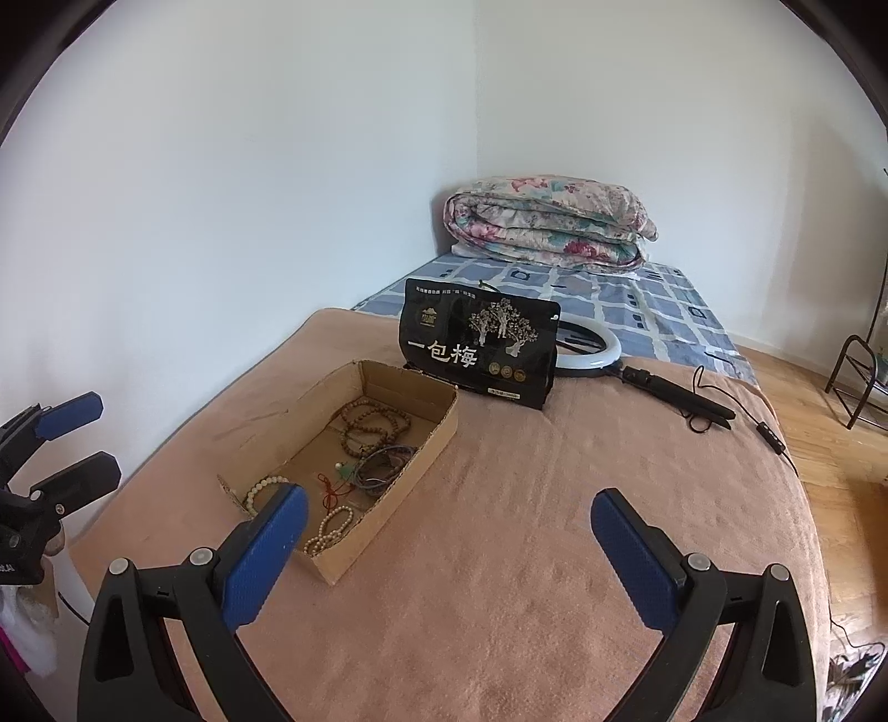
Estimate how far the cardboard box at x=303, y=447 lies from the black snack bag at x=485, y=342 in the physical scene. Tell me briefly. Around 28.6 centimetres, point to point.
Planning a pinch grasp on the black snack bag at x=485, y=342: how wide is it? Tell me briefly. 14.5 centimetres, roughly.
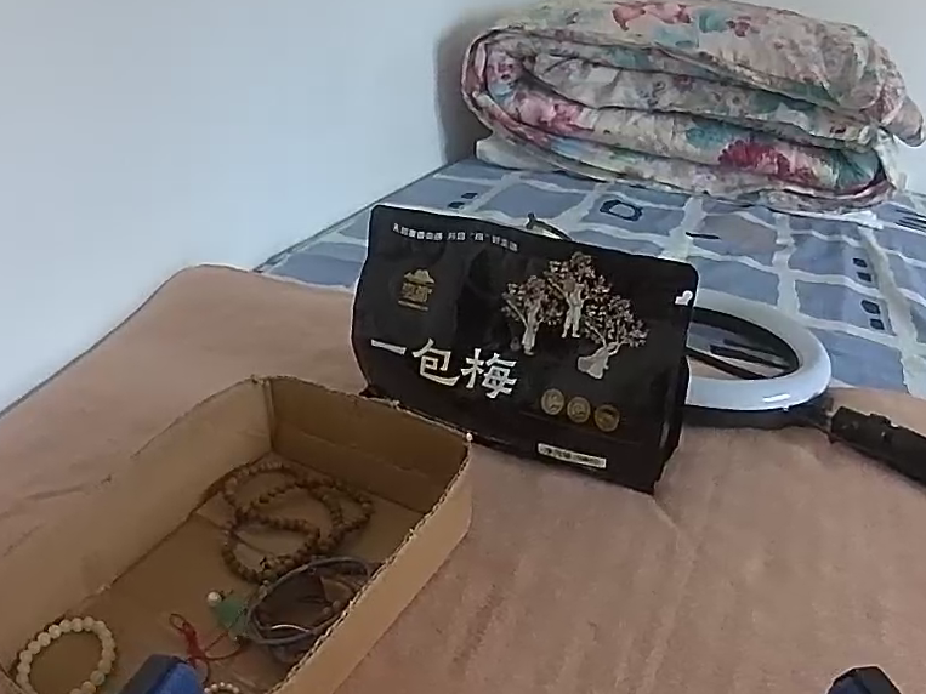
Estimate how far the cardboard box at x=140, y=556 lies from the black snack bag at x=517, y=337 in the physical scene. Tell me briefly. Around 28.0 centimetres, point to point.
